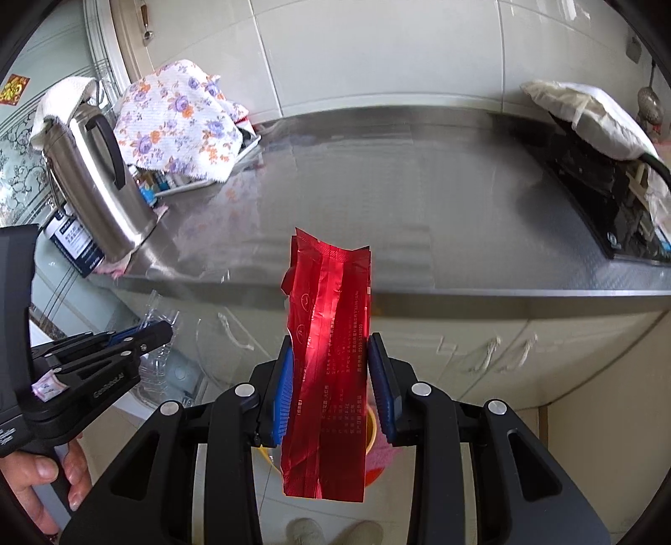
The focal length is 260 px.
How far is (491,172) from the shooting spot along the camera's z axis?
340 millimetres

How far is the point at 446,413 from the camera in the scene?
6.3 centimetres

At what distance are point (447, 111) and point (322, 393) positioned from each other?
65.3 cm

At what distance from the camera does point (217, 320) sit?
1.367 feet

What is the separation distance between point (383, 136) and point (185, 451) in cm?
58.0

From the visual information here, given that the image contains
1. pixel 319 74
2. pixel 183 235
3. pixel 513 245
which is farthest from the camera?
pixel 319 74

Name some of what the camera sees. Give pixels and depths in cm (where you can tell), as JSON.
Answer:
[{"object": "black stove", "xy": [604, 197]}, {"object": "white bag", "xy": [587, 118]}, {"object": "bin", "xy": [371, 432]}, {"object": "long red foil wrapper", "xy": [329, 348], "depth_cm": 12.2}]

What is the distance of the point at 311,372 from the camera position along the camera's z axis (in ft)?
0.37

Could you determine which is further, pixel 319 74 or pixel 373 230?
pixel 319 74

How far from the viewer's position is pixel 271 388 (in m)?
0.08

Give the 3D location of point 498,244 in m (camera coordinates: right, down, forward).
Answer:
(0.178, -0.034, 0.239)

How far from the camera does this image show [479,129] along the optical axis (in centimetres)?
48.0

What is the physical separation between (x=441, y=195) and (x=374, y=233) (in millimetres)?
118

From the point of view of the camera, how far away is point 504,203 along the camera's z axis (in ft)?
0.93

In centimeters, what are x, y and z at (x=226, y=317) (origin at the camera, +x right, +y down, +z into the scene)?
(-18.2, 7.1, 40.2)

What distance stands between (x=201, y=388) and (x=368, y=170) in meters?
1.05

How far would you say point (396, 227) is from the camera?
0.28m

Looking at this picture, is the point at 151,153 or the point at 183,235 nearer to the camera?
the point at 183,235
